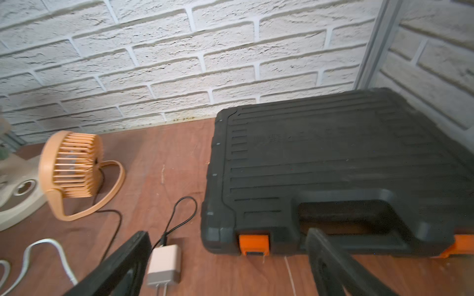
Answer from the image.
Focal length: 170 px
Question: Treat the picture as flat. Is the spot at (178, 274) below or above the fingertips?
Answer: The spot at (178, 274) appears below the fingertips in the picture.

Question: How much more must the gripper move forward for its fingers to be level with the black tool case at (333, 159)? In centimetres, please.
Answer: I'd say 15.3 centimetres.

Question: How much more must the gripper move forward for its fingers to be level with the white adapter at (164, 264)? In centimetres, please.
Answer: I'd say 8.3 centimetres.

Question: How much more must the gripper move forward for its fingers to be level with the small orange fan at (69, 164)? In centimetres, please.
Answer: I'd say 21.2 centimetres.

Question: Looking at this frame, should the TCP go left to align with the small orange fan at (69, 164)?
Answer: Yes.

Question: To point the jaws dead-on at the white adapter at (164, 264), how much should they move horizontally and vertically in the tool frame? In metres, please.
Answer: To center the white adapter at (164, 264) on the tool axis, the gripper moves 0.097 metres to the left and 0.167 metres down.

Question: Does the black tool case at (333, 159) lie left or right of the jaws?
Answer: For the black tool case at (333, 159), it's right.

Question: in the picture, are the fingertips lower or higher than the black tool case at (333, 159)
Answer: In the picture, the fingertips appear lower than the black tool case at (333, 159).

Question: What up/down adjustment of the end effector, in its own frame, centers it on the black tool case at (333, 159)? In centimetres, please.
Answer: The up/down move of the end effector in its own frame that lines it up with the black tool case at (333, 159) is 4.0 centimetres down.

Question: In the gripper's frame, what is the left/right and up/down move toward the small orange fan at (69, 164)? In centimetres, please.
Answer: Shift 31.7 centimetres to the left and 8.9 centimetres down.

